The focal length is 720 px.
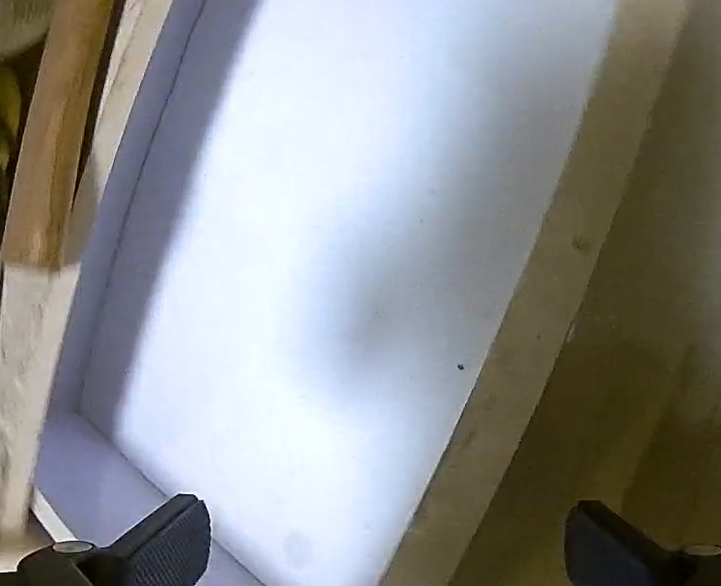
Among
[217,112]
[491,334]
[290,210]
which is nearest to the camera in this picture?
[491,334]

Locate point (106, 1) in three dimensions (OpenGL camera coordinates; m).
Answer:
(-0.093, 0.108, -0.238)

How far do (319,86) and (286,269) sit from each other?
0.255 ft

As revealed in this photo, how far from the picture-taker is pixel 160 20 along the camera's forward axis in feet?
0.80

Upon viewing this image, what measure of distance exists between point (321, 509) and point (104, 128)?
164mm

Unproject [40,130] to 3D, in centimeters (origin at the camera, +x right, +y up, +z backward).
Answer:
(-11.5, 6.0, -23.6)

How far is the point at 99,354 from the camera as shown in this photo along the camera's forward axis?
14.60 inches

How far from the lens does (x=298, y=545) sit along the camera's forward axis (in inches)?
10.69

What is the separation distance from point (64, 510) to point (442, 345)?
0.575ft

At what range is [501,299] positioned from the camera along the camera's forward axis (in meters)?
0.23

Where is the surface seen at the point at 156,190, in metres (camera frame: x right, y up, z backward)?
(-0.104, 0.053, -0.356)

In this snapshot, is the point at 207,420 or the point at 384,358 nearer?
the point at 384,358

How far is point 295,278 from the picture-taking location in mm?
289

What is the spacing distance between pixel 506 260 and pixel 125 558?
161 mm

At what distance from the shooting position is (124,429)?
352 mm

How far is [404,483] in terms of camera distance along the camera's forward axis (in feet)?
0.81

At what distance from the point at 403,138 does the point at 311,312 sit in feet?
0.25

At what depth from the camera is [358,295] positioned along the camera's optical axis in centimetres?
26.7

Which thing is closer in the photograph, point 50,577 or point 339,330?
point 50,577

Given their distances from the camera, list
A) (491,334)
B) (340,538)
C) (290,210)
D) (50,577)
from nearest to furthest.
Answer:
(50,577)
(491,334)
(340,538)
(290,210)

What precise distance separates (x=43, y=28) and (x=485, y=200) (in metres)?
0.20

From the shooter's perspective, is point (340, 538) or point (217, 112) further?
point (217, 112)

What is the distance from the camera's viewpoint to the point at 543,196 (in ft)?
0.73
